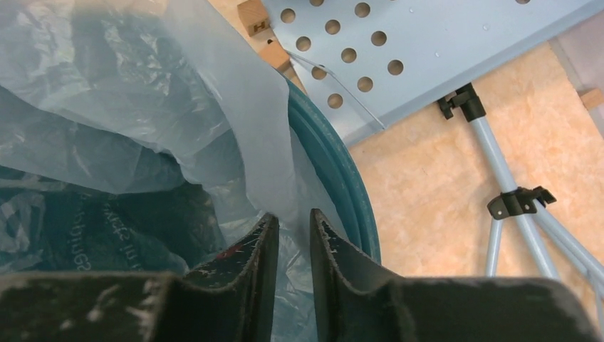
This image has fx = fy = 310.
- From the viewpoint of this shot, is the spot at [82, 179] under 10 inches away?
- Yes.
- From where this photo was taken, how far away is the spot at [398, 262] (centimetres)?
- Approx. 43.4 centimetres.
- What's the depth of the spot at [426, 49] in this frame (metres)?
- Approx. 0.384 metres.
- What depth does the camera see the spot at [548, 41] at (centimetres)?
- Approx. 46.7 centimetres.
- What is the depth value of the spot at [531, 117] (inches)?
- Approx. 17.9 inches.
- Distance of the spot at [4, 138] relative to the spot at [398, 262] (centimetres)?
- Approx. 42.5 centimetres.
